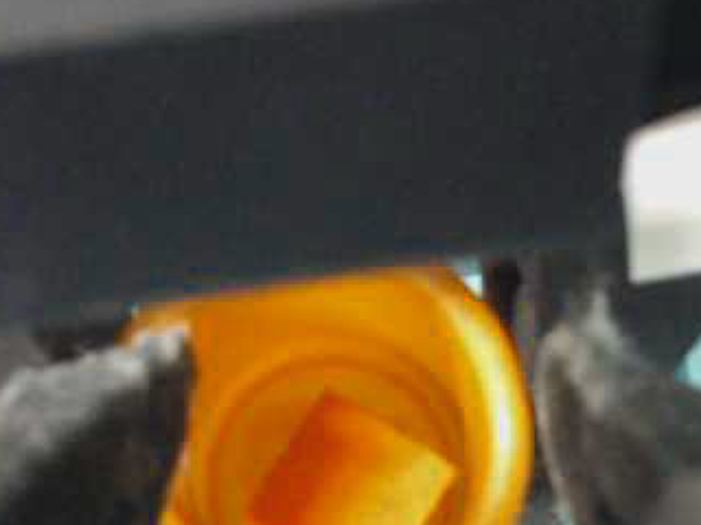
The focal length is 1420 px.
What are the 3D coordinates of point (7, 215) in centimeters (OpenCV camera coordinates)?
(-2.0, -0.3, 8.5)

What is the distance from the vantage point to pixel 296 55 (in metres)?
0.09

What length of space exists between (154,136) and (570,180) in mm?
26

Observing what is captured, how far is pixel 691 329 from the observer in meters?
0.19

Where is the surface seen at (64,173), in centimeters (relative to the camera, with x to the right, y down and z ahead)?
(-1.6, -0.5, 8.3)

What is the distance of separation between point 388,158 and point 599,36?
0.01 m

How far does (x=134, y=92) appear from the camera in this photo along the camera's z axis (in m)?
0.08

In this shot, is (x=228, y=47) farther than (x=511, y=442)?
No

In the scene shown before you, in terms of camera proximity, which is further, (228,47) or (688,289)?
(688,289)

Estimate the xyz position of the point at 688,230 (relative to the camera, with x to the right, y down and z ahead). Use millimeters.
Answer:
(41, -4, 172)

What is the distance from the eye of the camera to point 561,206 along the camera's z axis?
0.09 meters

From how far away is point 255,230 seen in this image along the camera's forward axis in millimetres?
89

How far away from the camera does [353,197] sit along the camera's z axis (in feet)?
0.29

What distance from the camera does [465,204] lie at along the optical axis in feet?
0.29

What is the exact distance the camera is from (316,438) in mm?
206

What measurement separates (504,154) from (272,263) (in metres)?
0.02

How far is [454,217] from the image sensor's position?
9.0 centimetres

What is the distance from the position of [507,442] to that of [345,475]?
0.094ft
